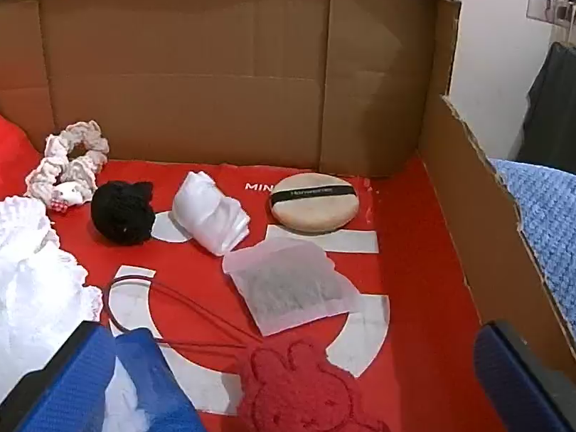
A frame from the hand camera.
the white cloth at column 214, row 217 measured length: 0.048 m
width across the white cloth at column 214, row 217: 0.029 m
